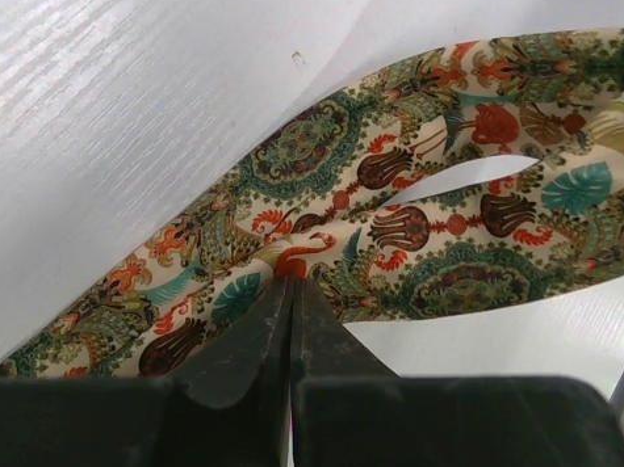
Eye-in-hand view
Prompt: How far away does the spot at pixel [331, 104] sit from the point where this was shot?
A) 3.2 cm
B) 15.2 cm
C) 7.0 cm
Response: B)

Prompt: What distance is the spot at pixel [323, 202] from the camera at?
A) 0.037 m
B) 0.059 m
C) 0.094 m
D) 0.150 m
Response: D)

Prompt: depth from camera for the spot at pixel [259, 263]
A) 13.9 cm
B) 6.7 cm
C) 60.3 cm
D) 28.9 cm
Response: A)

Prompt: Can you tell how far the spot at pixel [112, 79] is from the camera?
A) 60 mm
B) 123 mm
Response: B)

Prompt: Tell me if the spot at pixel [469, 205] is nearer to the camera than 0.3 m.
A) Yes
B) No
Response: A)

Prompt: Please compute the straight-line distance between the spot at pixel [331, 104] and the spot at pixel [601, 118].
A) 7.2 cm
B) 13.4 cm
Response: A)

